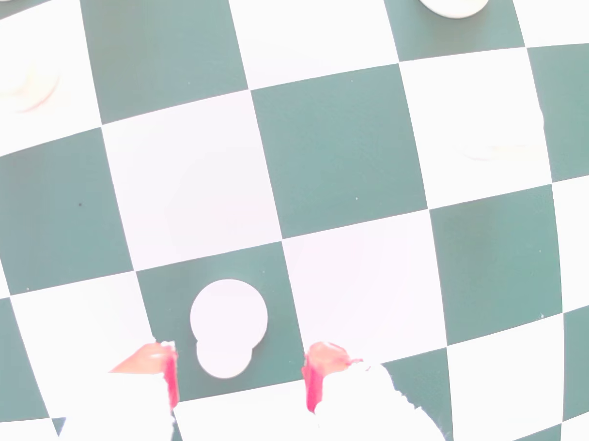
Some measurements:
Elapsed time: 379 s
Q1. How far back from the lens is point [193, 391]?
A1. Point [193, 391] sits about 15.0 cm away.

Q2. Need to know the nearer one: point [457, 394] or point [471, 5].
A2. Closer: point [471, 5]

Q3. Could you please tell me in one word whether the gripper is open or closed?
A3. Open

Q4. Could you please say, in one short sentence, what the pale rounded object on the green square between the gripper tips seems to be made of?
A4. It looks like smooth plastic, though the glare makes it hard to be certain.

Q5. Find the distance between the pawn near [228, 324] and the camera.
A5. I'd estimate 14.3 cm.

Q6. Can you tell how far point [388, 126] is from the camera?
A6. Depth: 14.2 cm.

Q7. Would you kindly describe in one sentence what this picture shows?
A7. An overexposed close-up looks down on a green and white checkered board with a few pale, rounded objects on it and the reddish tips of a gripper at the bottom edge.

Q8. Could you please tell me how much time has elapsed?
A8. 379 seconds

